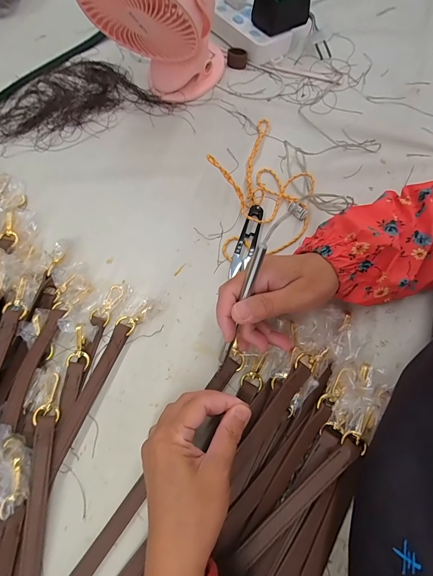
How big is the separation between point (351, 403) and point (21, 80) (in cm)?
59.8

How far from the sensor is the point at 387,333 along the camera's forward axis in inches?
12.57

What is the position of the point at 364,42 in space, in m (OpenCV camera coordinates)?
(0.234, -0.388, 0.476)

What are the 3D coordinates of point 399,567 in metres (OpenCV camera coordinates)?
(0.111, 0.169, 0.182)

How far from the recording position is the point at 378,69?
0.452 meters

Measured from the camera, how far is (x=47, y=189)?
395mm

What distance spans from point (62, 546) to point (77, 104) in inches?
20.54

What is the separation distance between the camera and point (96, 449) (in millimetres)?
288

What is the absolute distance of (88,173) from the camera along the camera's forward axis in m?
0.404

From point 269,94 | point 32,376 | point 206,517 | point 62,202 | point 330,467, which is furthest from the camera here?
point 269,94

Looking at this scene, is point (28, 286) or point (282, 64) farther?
point (282, 64)

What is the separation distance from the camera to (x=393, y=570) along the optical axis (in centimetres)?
18.5

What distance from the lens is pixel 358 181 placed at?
0.388m

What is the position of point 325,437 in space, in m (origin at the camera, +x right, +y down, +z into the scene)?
(0.099, 0.136, 0.275)

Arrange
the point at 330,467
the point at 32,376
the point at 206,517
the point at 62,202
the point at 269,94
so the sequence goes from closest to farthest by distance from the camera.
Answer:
the point at 206,517 < the point at 330,467 < the point at 32,376 < the point at 62,202 < the point at 269,94

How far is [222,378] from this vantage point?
0.306m

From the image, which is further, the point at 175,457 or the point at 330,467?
the point at 330,467

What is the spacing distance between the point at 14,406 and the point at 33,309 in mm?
94

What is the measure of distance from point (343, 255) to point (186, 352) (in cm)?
18.4

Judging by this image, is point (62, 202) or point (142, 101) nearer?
point (62, 202)

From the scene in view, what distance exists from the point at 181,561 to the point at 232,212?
0.328 m

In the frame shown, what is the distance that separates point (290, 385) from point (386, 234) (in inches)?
6.39

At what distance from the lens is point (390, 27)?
0.495 metres
